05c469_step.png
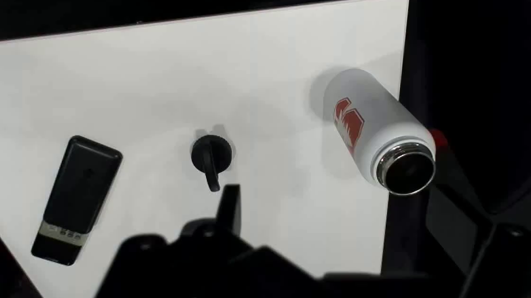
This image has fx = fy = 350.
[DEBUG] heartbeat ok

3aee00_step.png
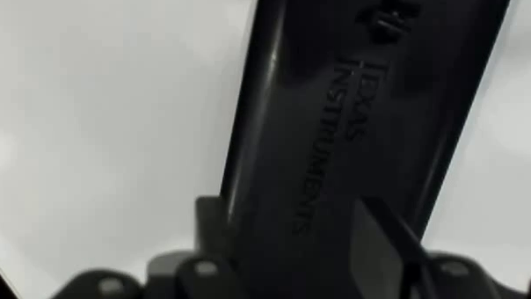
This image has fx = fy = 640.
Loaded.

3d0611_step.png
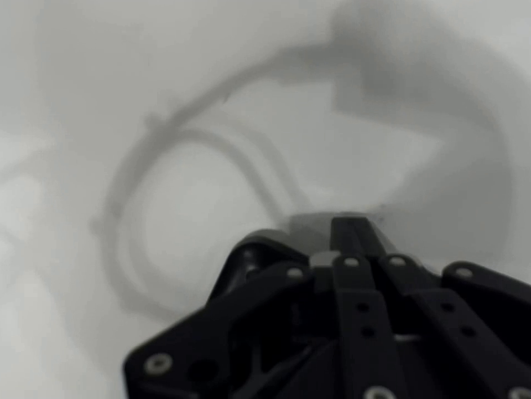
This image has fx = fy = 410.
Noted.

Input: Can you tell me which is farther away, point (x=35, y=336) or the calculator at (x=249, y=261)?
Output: Point (x=35, y=336)
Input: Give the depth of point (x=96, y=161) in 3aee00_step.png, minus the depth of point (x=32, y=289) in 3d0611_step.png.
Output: 8.7 cm
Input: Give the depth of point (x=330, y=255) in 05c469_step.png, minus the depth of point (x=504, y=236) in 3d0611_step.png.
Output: 62.5 cm
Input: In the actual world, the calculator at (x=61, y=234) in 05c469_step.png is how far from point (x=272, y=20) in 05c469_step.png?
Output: 56.3 cm
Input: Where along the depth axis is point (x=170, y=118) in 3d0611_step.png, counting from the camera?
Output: 17.4 cm
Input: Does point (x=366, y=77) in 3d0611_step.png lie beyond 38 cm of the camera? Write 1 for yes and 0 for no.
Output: 0
